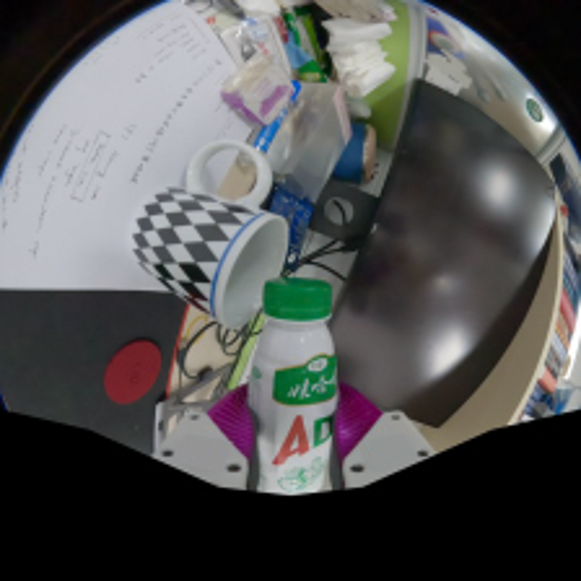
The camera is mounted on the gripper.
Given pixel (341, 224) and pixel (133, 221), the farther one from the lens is pixel (341, 224).
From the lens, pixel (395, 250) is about 282 mm away.
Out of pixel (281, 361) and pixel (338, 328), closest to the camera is pixel (281, 361).
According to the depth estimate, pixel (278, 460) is 99 mm from the camera.
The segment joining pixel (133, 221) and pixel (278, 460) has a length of 178 mm.
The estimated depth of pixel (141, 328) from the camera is 182 mm.
